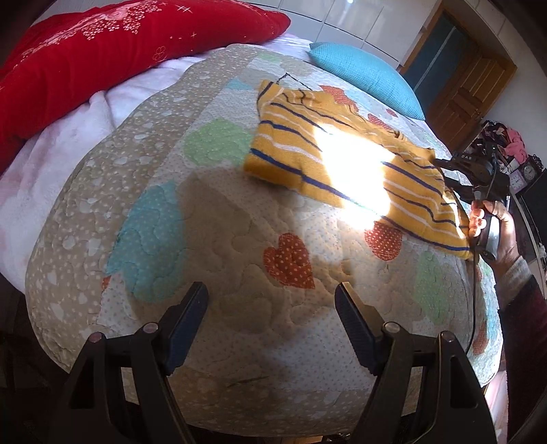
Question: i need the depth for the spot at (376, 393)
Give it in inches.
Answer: 1.6 inches.

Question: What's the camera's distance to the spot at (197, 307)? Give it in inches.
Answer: 3.9 inches.

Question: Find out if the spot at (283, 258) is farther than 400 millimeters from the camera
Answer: Nope.

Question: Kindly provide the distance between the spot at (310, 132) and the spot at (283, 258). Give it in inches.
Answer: 5.5 inches.

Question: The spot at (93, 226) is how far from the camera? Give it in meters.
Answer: 0.120 meters.

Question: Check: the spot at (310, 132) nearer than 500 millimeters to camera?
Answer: Yep.

